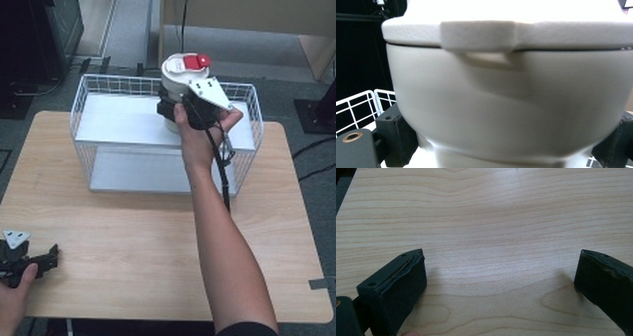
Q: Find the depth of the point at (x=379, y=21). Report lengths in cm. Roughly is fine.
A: 102
